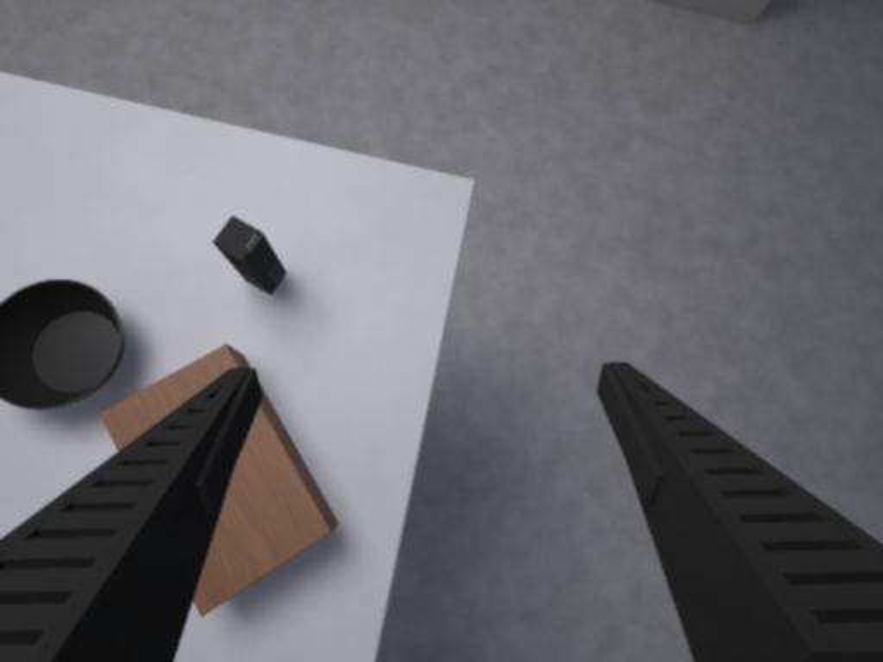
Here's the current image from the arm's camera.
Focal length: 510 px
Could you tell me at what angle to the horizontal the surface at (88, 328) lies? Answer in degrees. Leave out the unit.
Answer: 0
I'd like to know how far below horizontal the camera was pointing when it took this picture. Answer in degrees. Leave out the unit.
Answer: 76
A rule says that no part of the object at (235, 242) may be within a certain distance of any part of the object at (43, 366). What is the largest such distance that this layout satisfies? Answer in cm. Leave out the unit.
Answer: 10.6
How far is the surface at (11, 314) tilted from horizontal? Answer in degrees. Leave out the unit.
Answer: 70
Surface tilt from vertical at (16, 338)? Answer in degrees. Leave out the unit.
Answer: 30
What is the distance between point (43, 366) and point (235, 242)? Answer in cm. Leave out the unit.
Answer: 23.2
